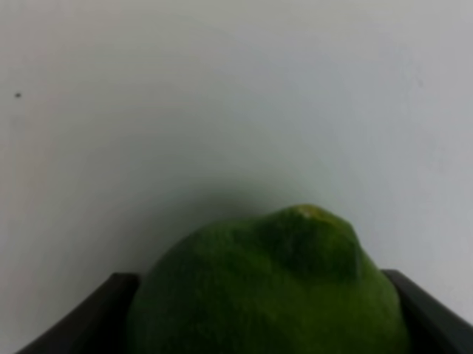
The lime at <270, 292> is at a depth of 8 centimetres.
